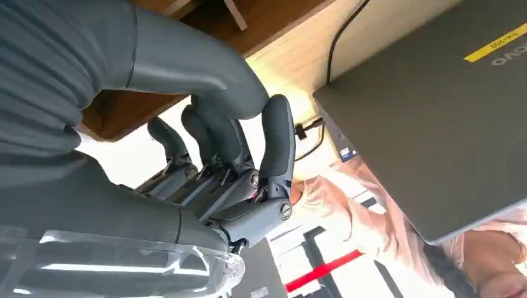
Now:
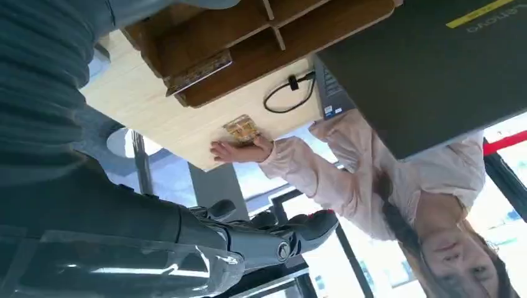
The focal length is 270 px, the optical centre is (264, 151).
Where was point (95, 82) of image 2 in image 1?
hidden
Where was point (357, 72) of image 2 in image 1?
[367, 123]
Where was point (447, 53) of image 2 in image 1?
[473, 94]
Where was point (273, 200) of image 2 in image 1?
[305, 235]
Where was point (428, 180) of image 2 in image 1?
hidden
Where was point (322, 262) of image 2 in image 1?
out of view
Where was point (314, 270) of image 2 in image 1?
out of view
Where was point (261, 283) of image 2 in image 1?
out of view
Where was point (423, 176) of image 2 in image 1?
hidden
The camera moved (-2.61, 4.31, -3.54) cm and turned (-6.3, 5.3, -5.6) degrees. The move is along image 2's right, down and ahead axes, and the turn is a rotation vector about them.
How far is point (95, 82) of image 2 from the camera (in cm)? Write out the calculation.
Match in image 1: hidden, so can't triangulate
Depth ≈ 32.8 cm
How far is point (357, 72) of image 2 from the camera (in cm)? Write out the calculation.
Match in image 1: (367, 123)
Lens distortion: small
Corrected for the turn = (367, 123) rotated by (6.3, -5.3, 5.6) degrees = (344, 103)
Shift in y = 103 - 72 = 31 px
Pixels from centre = 103 - 151 = -48 px
Depth = (focal length · move down - pixels from centre · move ahead) / shift = (270 · 4.31 - (-48) · (-3.54)) / 31 = (1163.7 - 169.92) / 31 = 993.78 / 31 = 32.1 cm
